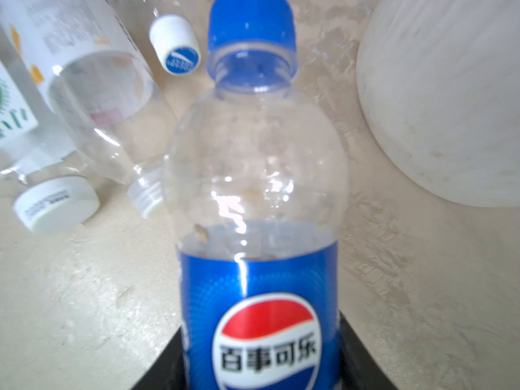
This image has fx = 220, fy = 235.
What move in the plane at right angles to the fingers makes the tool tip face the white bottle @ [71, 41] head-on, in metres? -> 0.110 m to the left, 0.104 m up.
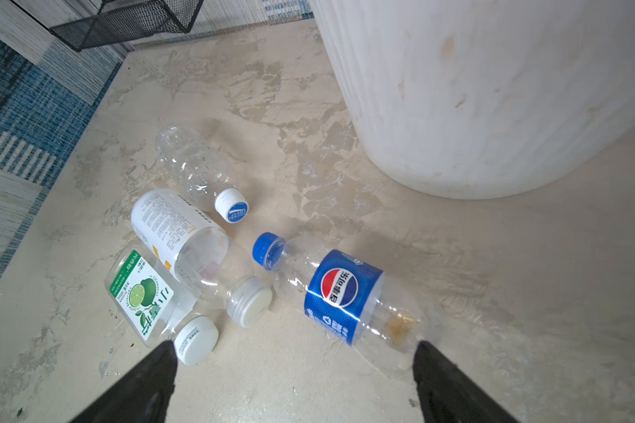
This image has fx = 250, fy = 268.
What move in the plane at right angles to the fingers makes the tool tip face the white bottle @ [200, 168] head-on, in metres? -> 0.108 m to the left, 0.012 m up.
